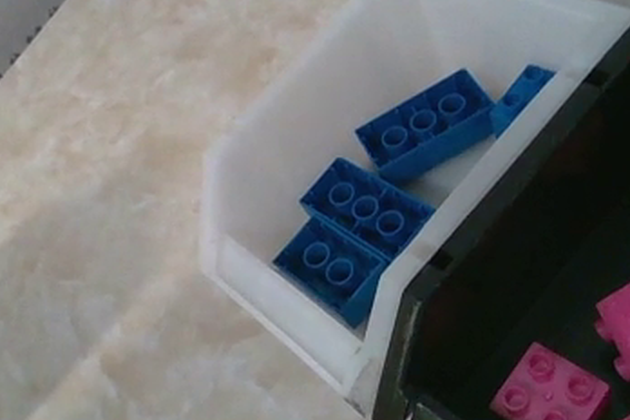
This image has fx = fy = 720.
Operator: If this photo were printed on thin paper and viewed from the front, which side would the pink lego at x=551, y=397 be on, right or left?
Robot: right
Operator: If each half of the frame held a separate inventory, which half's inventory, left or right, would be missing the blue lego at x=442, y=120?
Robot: left
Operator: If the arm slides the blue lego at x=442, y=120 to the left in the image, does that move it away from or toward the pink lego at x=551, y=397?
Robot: away from
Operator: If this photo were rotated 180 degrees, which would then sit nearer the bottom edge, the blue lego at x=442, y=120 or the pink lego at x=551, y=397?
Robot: the blue lego
